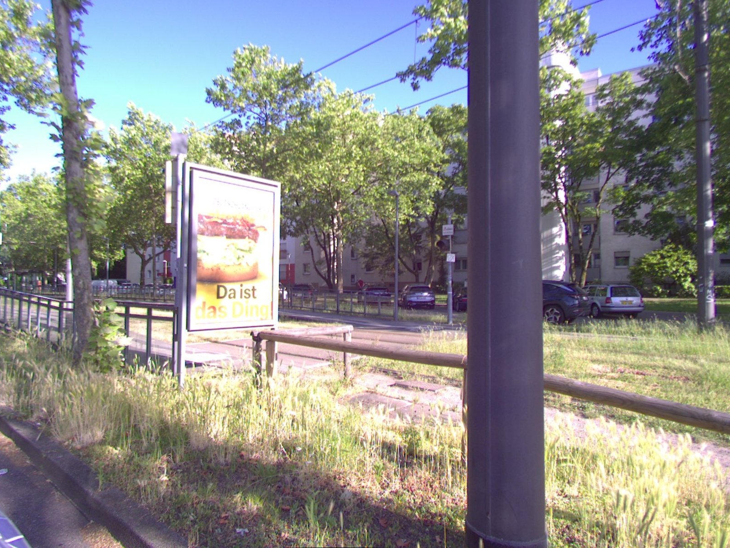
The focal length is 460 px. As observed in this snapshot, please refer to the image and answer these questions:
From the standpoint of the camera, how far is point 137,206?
36.3 metres

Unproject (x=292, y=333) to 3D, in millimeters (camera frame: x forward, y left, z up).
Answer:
(5101, 820, -648)

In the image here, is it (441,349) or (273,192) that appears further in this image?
(441,349)

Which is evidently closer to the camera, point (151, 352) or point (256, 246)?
point (256, 246)

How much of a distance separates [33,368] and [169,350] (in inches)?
94.1

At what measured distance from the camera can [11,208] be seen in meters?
53.8

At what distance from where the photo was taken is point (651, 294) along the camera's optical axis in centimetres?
3385

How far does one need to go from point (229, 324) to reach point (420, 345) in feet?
19.0

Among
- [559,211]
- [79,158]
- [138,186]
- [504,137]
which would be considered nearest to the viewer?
[504,137]

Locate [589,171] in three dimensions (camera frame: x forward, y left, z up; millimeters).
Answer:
(29001, -13809, 6141)

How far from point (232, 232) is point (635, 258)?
37983 millimetres

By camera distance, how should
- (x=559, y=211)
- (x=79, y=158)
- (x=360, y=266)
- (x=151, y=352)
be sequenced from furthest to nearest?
1. (x=360, y=266)
2. (x=559, y=211)
3. (x=151, y=352)
4. (x=79, y=158)

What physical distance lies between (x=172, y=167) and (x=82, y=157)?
244cm

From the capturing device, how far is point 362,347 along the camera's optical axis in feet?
32.3

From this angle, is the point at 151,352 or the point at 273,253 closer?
the point at 273,253

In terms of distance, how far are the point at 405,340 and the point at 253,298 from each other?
605cm

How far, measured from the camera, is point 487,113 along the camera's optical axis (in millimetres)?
2047

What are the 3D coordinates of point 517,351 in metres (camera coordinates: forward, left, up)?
(8.66, -2.81, -1.41)

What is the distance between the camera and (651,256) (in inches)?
1355

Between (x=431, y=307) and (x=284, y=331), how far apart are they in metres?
22.1

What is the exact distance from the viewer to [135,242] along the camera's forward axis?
5291 centimetres

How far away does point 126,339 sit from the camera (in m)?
5.26

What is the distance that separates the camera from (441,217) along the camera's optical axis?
136 ft
